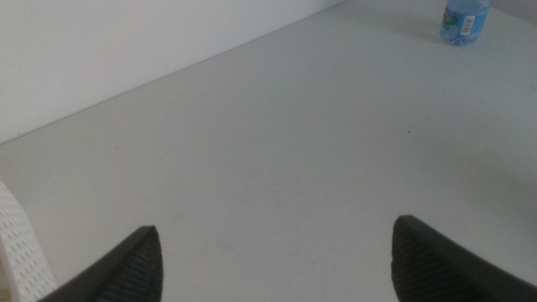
TCP lateral offset to the dustbin @ <17, 244>: left 25.5 cm
the dustbin @ <17, 244> camera depth: 38.1 cm
